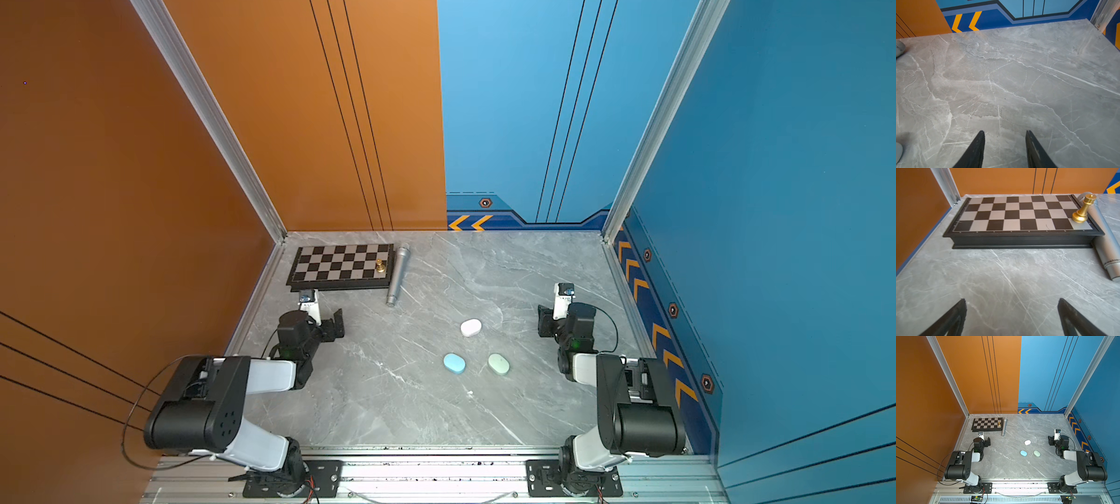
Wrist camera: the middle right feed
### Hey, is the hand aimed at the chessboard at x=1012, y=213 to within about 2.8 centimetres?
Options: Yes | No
No

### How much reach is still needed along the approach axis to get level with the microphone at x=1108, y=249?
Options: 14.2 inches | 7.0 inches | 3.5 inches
3.5 inches

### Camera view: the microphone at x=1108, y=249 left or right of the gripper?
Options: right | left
right

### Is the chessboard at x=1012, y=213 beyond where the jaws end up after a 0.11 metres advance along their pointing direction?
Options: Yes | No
Yes

